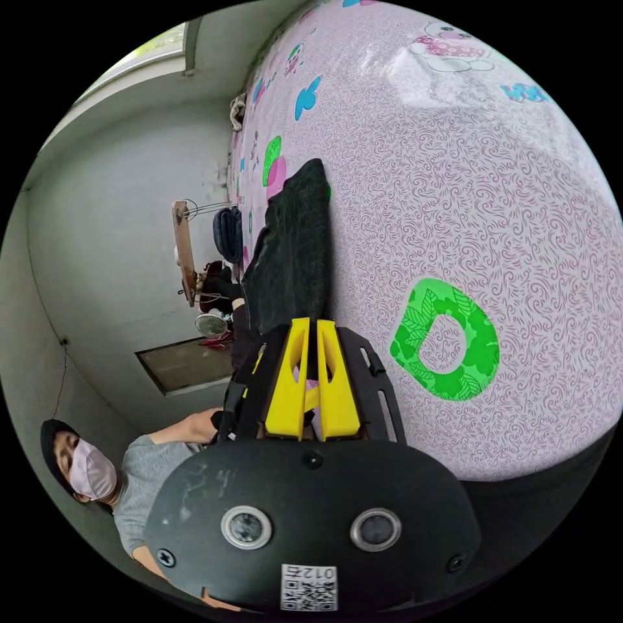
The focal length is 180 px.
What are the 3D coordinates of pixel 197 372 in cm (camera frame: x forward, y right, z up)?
(204.7, -149.7, -69.4)

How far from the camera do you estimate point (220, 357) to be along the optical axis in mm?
2106

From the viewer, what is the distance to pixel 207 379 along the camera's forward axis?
2.201m

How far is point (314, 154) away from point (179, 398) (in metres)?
3.053

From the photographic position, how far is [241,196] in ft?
2.318

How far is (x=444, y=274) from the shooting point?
0.319 ft

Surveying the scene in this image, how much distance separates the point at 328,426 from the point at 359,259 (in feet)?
0.482

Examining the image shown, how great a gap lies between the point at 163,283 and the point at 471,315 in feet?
6.263

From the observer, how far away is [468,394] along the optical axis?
9.0 cm

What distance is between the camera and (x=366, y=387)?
74 millimetres

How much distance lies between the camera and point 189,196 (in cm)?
105.9

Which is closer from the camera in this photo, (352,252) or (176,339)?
(352,252)

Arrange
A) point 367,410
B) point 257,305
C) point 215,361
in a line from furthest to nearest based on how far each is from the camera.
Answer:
1. point 215,361
2. point 257,305
3. point 367,410

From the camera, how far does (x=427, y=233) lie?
0.101 metres

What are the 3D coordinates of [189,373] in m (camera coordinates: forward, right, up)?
(1.993, -1.589, -0.707)

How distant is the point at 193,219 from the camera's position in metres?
1.163

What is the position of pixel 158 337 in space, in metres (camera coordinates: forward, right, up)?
(1.521, -1.638, -0.195)

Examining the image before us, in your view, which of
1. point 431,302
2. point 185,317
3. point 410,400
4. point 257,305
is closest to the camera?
point 431,302

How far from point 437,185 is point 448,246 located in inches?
1.64

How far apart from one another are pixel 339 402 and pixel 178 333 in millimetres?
2116

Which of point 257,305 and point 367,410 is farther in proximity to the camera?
point 257,305

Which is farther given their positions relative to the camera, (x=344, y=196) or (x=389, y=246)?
(x=344, y=196)

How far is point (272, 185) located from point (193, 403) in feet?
9.992
